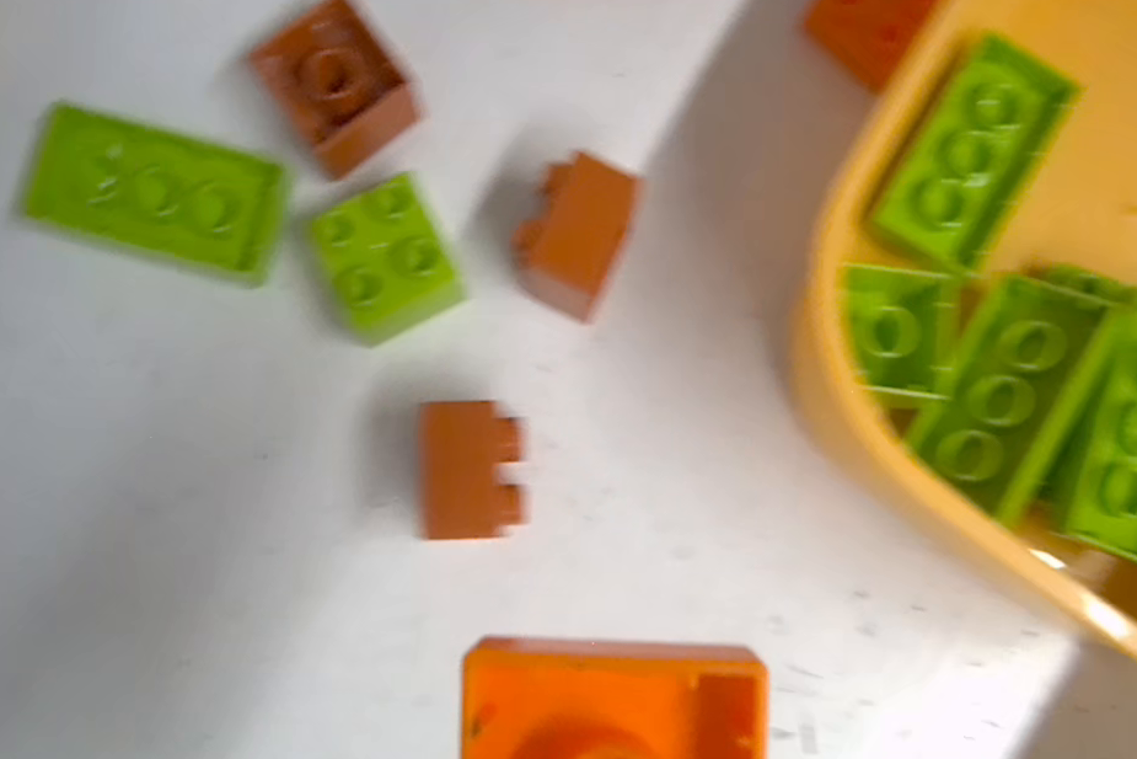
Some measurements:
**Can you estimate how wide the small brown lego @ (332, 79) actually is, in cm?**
3.1 centimeters

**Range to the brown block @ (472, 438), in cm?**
20.3 centimeters

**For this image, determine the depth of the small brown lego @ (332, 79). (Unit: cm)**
22.6 centimeters

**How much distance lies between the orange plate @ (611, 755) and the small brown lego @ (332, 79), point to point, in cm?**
20.2 centimeters

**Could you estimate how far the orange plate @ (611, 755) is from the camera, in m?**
0.083 meters

